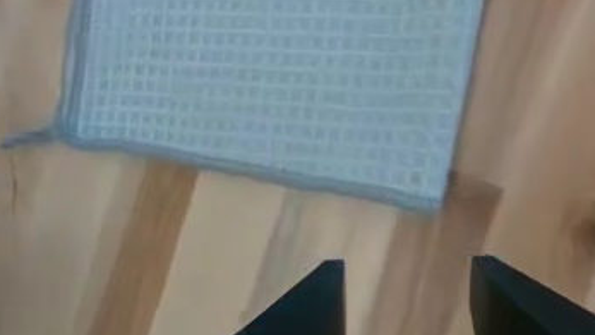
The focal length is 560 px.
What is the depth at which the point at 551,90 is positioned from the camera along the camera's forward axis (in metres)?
0.206

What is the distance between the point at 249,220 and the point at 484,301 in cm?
17.2

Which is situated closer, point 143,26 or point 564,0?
point 564,0

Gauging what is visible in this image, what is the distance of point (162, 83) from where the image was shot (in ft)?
0.894

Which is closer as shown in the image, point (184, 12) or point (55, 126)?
point (184, 12)

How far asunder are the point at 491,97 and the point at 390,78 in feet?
0.138

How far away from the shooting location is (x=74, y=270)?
0.965 ft

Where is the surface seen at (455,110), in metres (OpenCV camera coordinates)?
(0.064, -0.023, 0.220)

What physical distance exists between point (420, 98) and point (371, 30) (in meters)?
0.036

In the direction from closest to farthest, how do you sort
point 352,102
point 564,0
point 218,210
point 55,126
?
point 564,0 < point 352,102 < point 218,210 < point 55,126

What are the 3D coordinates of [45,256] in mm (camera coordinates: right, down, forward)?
(-131, 47, 301)

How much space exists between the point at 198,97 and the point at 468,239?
138mm

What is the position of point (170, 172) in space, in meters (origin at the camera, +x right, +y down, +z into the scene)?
(-0.060, 0.003, 0.272)

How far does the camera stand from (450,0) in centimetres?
22.1

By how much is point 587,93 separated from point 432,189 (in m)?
0.069

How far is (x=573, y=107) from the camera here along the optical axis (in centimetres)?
20.3

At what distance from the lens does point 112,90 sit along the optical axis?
0.283m

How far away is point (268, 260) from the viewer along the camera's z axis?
9.93 inches

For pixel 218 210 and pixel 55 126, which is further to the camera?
pixel 55 126

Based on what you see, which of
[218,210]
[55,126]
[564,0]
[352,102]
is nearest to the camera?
[564,0]

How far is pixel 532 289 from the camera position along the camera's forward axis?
0.085 meters

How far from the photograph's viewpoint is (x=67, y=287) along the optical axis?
0.296m

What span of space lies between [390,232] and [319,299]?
0.150 m
